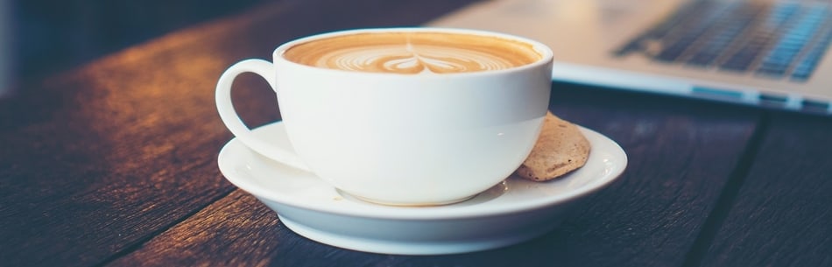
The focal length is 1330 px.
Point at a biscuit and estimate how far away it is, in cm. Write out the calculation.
Position in the image: (555, 151)
Edges: (527, 179), (578, 129)
Size in the image = sqrt((578 - 527)^2 + (179 - 129)^2) = 71 px
True size ≈ 3.0 cm
Depth = focal length * true size / size in the image = 1330 * 3.0 / 71 = 56.2 cm
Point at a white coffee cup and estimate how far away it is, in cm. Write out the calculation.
Position in the image: (403, 115)
Edges: (219, 112), (542, 117)
Size in the image = sqrt((542 - 219)^2 + (117 - 112)^2) = 323 px
True size ≈ 12.2 cm
Depth = focal length * true size / size in the image = 1330 * 12.2 / 323 = 50.2 cm
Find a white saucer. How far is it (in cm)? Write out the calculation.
Position in the image: (414, 223)
Edges: (222, 171), (610, 181)
Size in the image = sqrt((610 - 222)^2 + (181 - 171)^2) = 388 px
True size ≈ 14.6 cm
Depth = focal length * true size / size in the image = 1330 * 14.6 / 388 = 50.0 cm
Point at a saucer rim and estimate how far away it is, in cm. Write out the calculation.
Position in the image: (424, 212)
Edges: (228, 180), (624, 170)
Size in the image = sqrt((624 - 228)^2 + (180 - 170)^2) = 396 px
True size ≈ 14.2 cm
Depth = focal length * true size / size in the image = 1330 * 14.2 / 396 = 47.7 cm
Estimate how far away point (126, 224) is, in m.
0.531
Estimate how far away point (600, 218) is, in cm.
54.3
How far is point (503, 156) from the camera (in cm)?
51.3
